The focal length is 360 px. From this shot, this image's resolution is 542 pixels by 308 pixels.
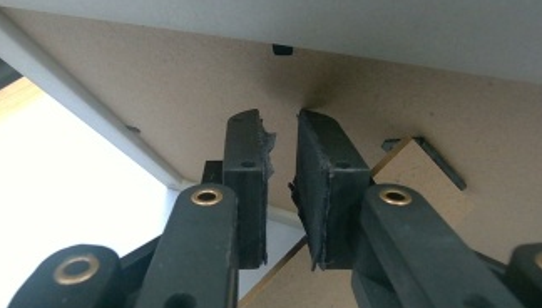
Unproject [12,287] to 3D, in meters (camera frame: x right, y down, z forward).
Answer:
(-0.160, 0.082, 0.214)

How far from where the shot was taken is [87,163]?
11.35 inches

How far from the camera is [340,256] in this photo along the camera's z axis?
0.09 m

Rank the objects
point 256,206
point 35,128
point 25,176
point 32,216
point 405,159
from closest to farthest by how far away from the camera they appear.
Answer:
point 256,206, point 405,159, point 32,216, point 25,176, point 35,128

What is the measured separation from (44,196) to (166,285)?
0.861 ft

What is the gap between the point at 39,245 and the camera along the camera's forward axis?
0.770 ft

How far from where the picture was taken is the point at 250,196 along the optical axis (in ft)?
0.28

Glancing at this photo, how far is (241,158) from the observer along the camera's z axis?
0.290 ft

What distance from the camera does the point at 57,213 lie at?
253 millimetres

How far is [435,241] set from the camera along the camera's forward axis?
64 mm

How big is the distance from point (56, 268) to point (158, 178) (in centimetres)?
21.5

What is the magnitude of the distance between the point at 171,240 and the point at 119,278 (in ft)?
0.04

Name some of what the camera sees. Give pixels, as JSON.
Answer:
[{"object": "backing board", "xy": [153, 64]}]

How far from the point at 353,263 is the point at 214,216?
38 mm

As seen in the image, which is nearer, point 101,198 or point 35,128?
point 101,198

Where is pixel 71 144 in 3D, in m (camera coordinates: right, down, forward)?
(-0.174, -0.008, 0.306)

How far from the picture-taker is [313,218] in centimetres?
9.5

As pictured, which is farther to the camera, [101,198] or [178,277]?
[101,198]
